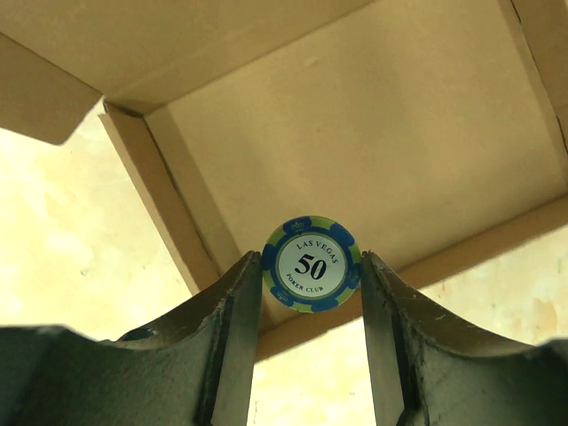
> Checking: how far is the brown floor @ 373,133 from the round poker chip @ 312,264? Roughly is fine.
Approximately 3 inches.
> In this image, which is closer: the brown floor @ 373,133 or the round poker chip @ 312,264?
The round poker chip, by the look of it.
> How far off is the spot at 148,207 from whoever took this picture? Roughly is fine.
I'd say 7 inches.
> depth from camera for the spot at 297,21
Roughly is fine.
It's roughly 7 inches from the lens.
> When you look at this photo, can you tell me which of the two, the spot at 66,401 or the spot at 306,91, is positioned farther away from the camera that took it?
That would be the spot at 306,91.
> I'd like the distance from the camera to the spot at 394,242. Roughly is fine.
8 inches or so.
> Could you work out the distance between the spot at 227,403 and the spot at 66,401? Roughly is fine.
2 inches or so.
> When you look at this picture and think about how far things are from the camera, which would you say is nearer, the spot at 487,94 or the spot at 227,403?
Looks like the spot at 227,403.
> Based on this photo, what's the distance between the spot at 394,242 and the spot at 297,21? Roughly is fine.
Roughly 5 inches in a straight line.
